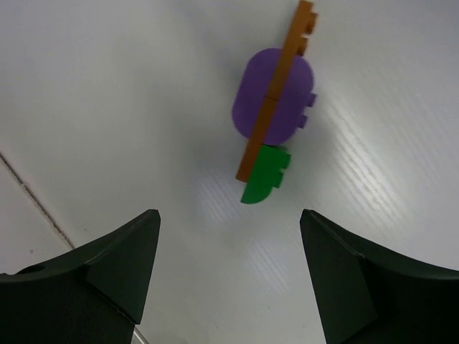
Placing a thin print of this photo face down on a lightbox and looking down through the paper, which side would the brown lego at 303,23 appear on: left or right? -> left
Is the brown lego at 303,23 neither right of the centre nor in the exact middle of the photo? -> no
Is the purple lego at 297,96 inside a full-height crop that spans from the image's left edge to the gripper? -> no
